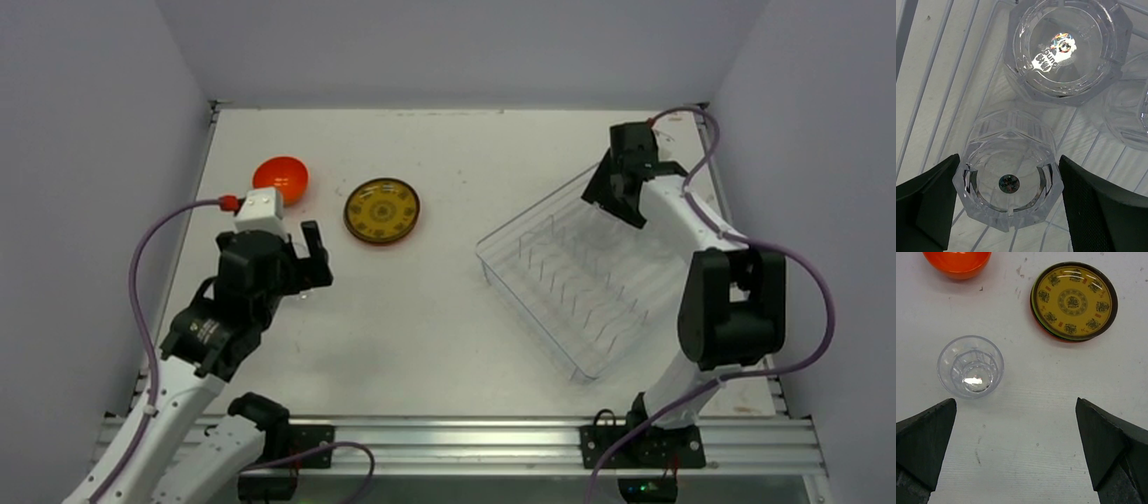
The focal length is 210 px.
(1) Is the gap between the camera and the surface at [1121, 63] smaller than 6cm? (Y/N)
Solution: N
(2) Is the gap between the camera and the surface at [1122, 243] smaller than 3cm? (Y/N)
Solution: N
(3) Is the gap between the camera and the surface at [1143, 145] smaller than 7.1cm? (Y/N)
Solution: N
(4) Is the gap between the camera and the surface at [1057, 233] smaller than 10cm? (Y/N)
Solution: N
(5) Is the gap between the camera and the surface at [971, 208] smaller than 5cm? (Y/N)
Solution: N
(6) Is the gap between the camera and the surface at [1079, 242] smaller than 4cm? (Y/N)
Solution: N
